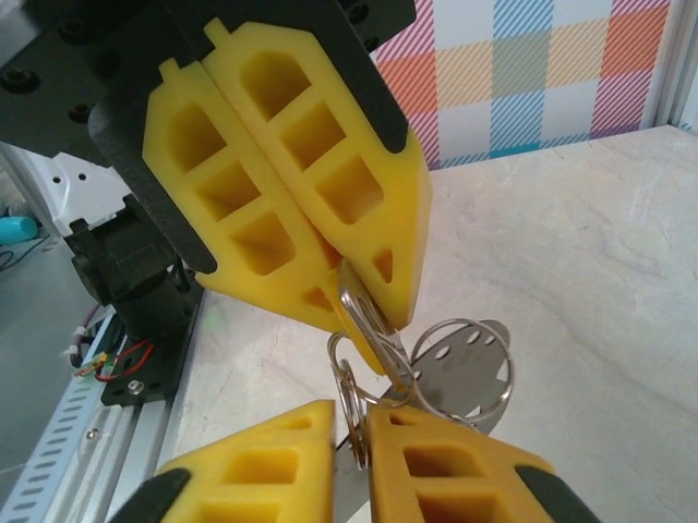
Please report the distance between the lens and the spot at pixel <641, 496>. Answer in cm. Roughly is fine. Depth: 26 centimeters.
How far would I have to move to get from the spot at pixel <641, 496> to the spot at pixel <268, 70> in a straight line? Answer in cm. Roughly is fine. They're about 33 centimeters apart.
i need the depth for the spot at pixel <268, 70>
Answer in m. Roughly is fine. It's roughly 0.08 meters from the lens.
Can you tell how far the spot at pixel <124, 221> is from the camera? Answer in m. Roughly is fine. Close to 0.38 meters.
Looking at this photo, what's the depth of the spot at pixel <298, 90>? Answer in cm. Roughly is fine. Maybe 8 centimeters.
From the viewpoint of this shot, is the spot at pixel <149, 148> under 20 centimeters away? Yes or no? Yes
